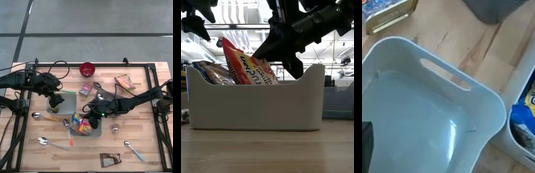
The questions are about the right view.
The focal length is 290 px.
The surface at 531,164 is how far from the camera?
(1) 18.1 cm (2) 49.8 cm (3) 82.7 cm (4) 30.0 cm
4
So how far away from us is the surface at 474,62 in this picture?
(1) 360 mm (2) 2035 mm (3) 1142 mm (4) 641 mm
1
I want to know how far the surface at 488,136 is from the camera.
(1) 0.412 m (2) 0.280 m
2
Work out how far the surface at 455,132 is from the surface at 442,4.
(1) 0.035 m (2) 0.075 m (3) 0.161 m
3
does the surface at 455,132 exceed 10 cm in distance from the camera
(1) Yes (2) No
1
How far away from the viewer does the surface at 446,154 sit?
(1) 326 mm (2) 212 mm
1
